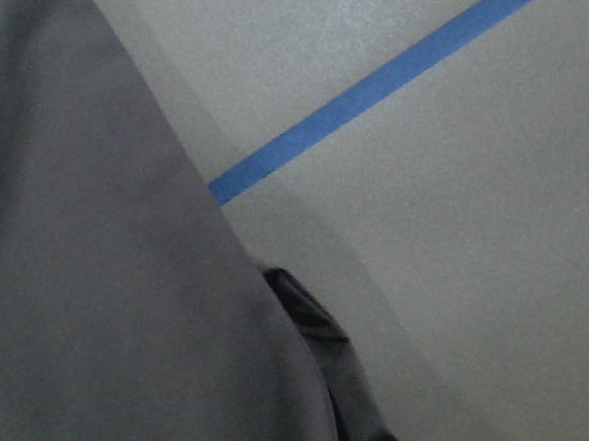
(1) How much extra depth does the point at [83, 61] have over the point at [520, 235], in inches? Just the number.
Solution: 1.9
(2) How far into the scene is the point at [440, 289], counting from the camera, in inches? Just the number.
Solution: 7.0
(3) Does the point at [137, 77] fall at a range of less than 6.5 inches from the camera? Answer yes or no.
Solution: no
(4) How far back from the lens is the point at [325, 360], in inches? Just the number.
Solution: 7.1
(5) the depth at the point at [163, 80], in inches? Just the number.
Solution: 8.7
